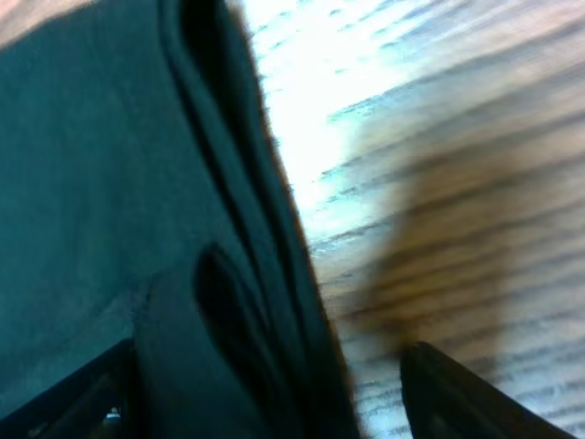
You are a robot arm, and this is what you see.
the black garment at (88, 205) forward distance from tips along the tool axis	3.0 cm
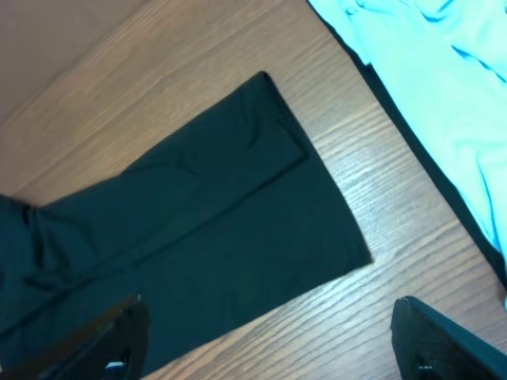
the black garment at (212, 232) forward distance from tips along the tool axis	31.7 cm
